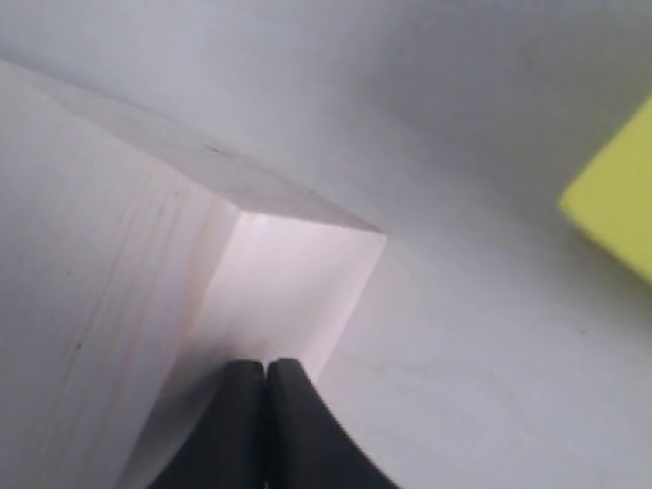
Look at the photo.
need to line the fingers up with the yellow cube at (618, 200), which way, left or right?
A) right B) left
A)
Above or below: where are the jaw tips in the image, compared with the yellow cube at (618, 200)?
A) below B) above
A)
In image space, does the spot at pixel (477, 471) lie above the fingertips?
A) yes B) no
B)
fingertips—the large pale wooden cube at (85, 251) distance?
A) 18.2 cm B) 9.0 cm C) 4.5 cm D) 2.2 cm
C)
